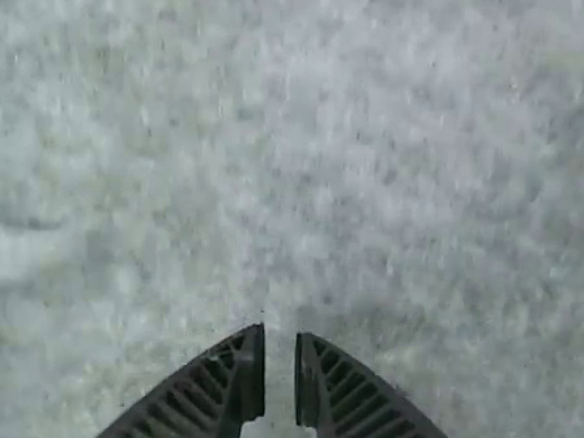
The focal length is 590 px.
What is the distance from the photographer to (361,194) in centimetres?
14.6

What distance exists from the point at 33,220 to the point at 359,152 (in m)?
0.081

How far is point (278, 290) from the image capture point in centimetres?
14.2

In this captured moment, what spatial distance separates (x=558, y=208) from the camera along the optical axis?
0.145 meters

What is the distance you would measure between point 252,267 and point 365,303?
0.094ft

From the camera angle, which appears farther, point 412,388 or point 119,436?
point 412,388

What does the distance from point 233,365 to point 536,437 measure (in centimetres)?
7.5

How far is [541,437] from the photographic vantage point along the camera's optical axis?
0.134 metres

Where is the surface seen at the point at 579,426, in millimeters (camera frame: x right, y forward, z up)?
(68, 135, -49)

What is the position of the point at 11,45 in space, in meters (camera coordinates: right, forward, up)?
(-0.070, 0.155, 0.043)

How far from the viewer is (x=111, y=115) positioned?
0.151 metres

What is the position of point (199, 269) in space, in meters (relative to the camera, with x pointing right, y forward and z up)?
(-0.022, 0.143, -0.012)

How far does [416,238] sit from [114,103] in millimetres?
82

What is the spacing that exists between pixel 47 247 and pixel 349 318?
0.243ft

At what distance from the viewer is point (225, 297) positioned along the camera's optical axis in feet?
0.464

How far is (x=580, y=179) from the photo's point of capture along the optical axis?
14.6 cm

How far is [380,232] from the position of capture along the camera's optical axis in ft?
0.473

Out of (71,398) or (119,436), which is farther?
(71,398)

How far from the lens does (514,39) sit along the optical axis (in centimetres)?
15.3
